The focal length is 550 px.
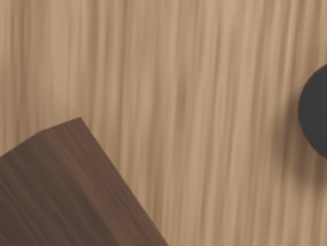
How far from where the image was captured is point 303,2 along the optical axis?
0.225 metres

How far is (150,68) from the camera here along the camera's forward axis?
240 millimetres

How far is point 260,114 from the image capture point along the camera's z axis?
234 millimetres

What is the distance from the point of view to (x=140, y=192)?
24.8 cm

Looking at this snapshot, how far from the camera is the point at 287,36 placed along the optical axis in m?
0.228

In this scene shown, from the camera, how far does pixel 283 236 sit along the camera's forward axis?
0.784 feet

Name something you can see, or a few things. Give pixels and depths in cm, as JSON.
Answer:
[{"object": "block", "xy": [73, 232], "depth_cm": 20.8}]

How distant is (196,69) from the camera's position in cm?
23.6
